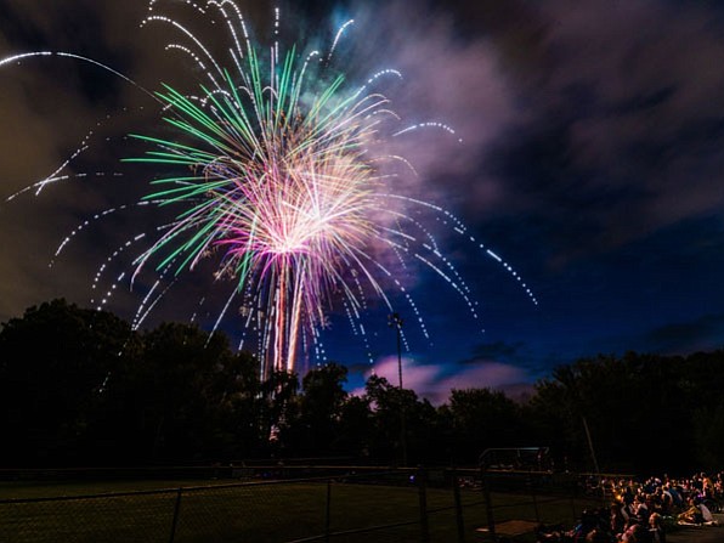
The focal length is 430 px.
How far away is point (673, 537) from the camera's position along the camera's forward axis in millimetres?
13711

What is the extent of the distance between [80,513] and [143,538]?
537cm

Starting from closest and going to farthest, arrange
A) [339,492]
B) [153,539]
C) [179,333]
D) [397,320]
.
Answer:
1. [153,539]
2. [339,492]
3. [397,320]
4. [179,333]

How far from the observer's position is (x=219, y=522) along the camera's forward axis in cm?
1431

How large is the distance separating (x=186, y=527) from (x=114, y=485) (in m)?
18.5

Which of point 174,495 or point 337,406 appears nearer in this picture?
point 174,495

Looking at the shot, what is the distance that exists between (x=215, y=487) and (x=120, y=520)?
9.45 meters

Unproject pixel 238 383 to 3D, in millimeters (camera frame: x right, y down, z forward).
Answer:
(-14796, 13716, 51623)

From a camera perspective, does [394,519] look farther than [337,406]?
No

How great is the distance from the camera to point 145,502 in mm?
18737

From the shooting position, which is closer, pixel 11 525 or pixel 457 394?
pixel 11 525

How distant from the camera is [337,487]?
26.4 m

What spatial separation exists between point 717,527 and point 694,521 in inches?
51.4

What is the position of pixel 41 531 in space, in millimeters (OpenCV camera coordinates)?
(-9027, 7403, 12170)

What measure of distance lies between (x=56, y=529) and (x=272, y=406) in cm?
4306

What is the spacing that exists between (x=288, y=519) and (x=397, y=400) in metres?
40.7

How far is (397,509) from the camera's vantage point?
17536 mm

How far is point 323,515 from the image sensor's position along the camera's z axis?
15644 mm

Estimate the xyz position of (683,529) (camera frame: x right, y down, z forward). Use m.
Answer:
(11.85, 9.59, 15.64)

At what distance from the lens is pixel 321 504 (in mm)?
18836

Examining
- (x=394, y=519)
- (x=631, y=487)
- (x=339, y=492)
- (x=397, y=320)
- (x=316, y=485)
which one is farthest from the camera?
(x=397, y=320)

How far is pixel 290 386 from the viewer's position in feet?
186

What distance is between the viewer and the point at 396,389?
55986 mm
